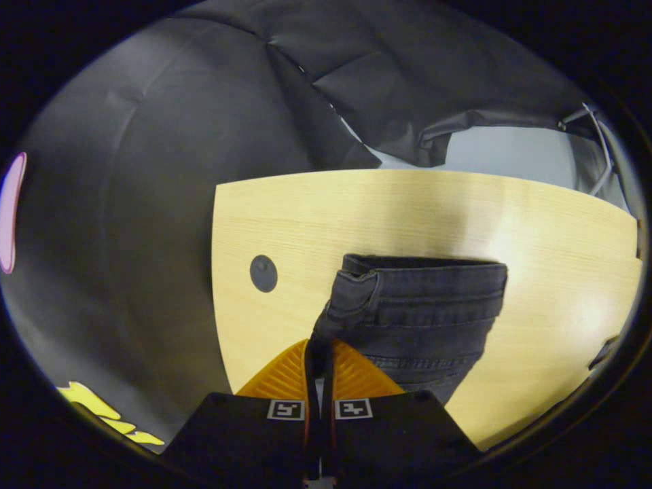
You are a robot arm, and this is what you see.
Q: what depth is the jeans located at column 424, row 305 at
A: About 0.161 m.
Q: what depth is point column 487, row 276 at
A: About 0.145 m.
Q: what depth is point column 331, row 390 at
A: About 0.079 m.
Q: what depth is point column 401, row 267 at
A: About 0.182 m.
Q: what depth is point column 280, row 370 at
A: About 0.096 m.
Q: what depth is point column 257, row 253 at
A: About 0.291 m.
